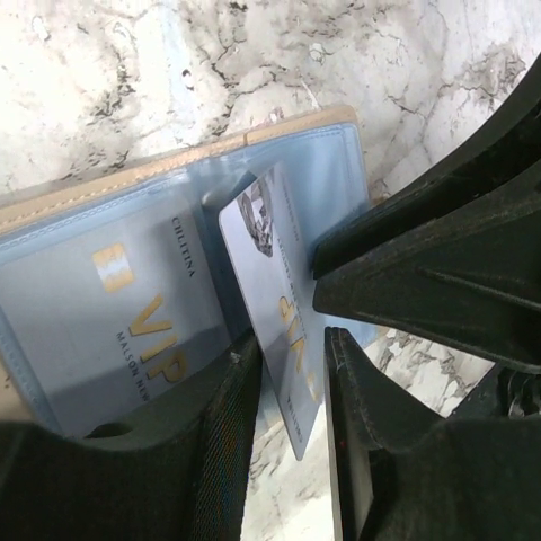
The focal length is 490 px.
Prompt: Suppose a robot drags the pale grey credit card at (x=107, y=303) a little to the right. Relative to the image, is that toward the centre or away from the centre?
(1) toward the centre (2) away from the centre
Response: 1

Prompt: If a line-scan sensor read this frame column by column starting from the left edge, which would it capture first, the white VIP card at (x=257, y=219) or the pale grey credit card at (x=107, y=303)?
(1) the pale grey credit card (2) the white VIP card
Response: 1

